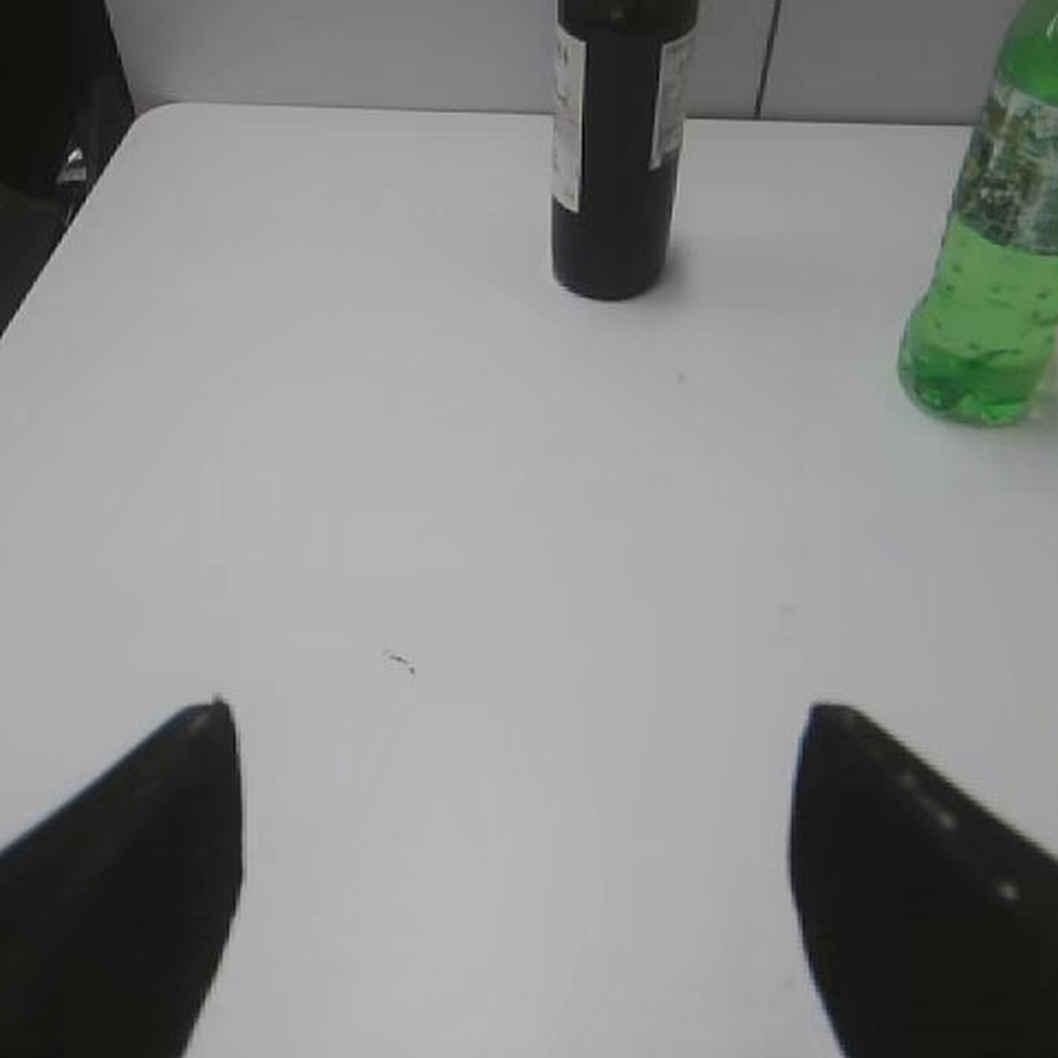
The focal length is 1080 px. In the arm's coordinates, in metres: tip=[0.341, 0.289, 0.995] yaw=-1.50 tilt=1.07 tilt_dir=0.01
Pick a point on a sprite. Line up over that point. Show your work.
Sprite: pixel (1032, 221)
Spot straight below the gripper: below the picture
Gap right in the picture ≈ 0.200 m
Gap up in the picture ≈ 0.275 m
Picture right, in the arm's axes = (cos(yaw), sin(yaw)) = (cos(-1.50), sin(-1.50)) = (0.071, -0.997)
Picture up, in the arm's axes = (-sin(yaw), cos(yaw)) = (0.997, 0.071)
Move = gap right × picture right + gap up × picture up = 0.200 × (0.071, -0.997) + 0.275 × (0.997, 0.071) = (0.288, -0.180) m
Goal = tip + move = (0.341, 0.289) + (0.288, -0.180) = (0.629, 0.109) m
Distance to move = √(0.288² + (-0.180)²) = 0.340 m
Lined up before moving (within 0.02 m)? 0.340 ≥ 0.02, so no
